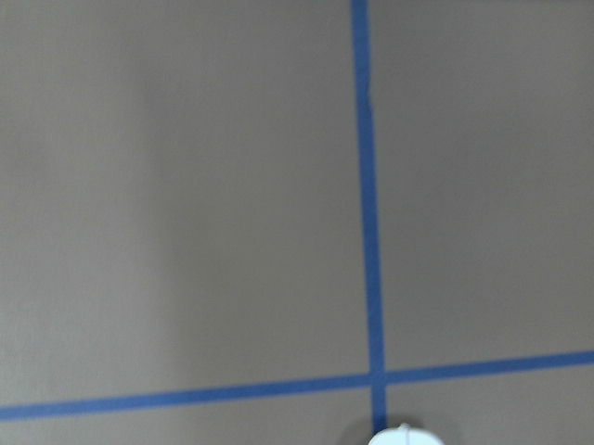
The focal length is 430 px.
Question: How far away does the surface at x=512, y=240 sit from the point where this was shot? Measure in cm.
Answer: 26.6

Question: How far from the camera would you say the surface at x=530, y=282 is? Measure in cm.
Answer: 27.2

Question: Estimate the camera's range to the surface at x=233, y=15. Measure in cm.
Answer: 24.2

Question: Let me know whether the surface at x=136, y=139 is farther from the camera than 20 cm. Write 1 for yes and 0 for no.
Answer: 1

